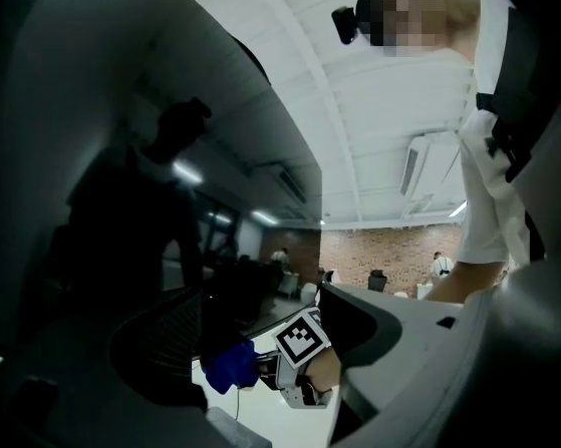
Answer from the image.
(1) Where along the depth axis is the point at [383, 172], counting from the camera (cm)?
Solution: 257
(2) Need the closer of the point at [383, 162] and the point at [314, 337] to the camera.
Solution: point at [314, 337]
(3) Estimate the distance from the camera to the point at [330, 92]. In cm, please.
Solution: 128
